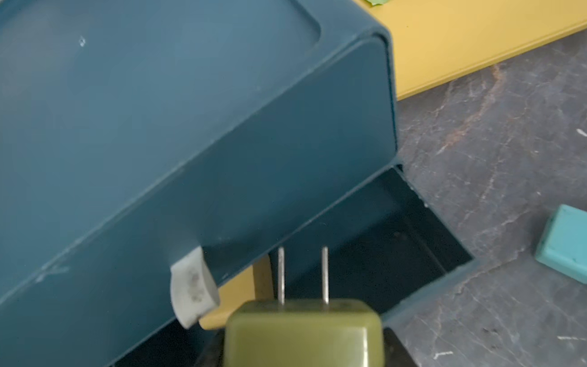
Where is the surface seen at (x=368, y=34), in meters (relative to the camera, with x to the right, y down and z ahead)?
(0.020, -0.037, 0.078)

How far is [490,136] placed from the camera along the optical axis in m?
0.271

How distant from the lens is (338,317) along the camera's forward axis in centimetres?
7.8

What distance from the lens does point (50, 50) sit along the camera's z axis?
146 millimetres

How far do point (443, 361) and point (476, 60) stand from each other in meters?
0.263

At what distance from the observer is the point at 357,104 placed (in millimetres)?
95

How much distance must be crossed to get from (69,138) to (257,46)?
78 mm

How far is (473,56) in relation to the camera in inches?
11.84

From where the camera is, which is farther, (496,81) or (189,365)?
(496,81)

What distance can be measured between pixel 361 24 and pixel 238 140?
1.75 inches

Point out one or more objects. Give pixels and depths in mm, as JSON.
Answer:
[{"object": "yellow plug", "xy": [302, 356], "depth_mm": 75}]

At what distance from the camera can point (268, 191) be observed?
10.9cm

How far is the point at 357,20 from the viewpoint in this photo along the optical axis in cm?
7.9

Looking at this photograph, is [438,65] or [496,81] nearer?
[496,81]

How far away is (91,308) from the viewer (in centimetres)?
11.2

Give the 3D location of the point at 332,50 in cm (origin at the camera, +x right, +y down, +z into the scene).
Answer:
(1.0, -3.3, 7.8)

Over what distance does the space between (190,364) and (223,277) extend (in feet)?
0.383
